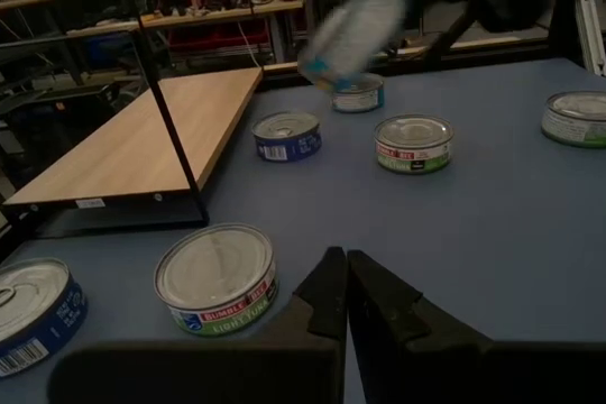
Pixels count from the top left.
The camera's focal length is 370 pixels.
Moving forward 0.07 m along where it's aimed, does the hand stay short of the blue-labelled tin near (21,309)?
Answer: yes
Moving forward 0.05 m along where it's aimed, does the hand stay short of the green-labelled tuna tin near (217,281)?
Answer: yes
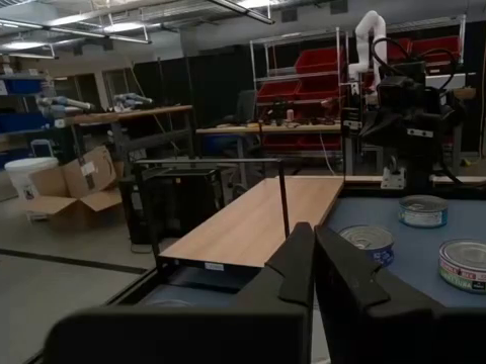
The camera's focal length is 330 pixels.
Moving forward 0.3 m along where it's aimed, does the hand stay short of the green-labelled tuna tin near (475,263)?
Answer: no
